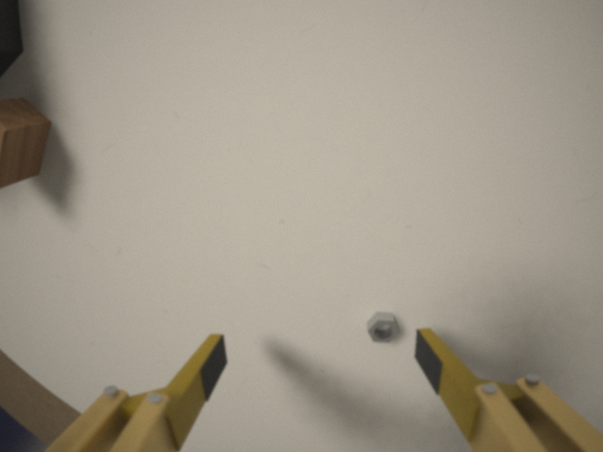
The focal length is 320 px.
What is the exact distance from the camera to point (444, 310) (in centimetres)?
13.6

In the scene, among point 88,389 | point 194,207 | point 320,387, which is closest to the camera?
point 194,207

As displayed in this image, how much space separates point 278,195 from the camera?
0.13 metres

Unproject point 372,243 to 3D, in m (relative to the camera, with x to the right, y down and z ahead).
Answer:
(0.029, 0.007, 0.129)

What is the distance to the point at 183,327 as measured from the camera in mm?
158

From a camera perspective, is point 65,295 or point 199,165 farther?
point 65,295

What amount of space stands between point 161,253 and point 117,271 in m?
0.04

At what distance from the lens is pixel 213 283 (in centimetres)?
14.6

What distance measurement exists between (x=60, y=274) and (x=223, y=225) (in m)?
0.12

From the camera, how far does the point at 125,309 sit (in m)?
0.16

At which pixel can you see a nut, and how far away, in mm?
[382,333], 140 mm

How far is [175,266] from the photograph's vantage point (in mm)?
145

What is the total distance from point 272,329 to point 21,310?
0.21 m

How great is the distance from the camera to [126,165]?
13.1 centimetres

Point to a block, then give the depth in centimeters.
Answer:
(10, 140), 10.4 centimeters

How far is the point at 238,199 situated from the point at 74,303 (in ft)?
0.46

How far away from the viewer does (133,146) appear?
12.7 cm

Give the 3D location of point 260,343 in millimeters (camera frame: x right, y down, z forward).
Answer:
(-21, 59, 155)

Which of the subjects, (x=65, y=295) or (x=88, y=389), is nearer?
(x=65, y=295)
